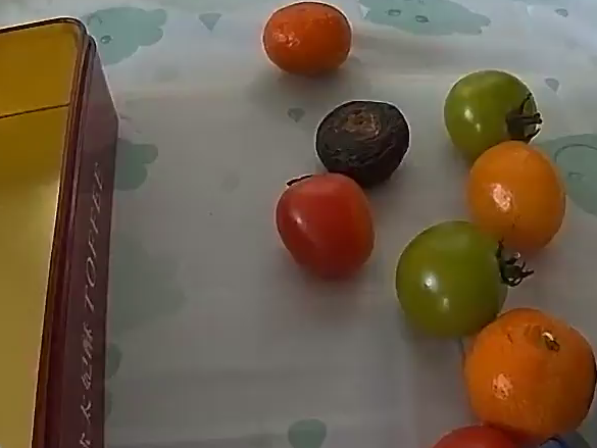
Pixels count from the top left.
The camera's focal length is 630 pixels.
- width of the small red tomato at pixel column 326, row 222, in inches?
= 1.2
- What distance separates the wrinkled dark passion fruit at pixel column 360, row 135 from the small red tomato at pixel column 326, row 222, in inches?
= 1.8
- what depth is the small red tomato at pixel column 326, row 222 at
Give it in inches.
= 7.8
